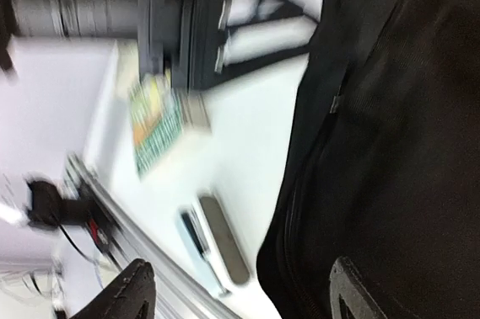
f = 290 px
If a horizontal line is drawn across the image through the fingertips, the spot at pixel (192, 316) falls below it.
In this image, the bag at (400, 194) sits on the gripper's right.
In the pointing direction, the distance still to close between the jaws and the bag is 2.7 inches.
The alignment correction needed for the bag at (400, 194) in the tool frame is 3.9 inches right and 1.0 inches down.
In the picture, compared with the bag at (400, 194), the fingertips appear lower.
